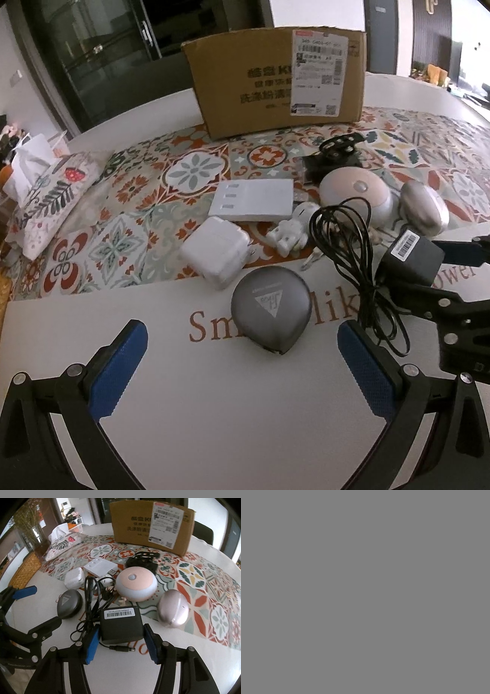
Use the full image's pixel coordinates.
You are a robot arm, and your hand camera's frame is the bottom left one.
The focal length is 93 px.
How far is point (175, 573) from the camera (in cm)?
18.0
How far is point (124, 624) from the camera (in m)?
0.106
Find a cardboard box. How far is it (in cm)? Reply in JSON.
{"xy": [151, 526], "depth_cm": 17.7}
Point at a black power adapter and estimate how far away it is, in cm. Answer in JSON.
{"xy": [121, 623], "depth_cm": 10.6}
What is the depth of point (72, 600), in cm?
14.4
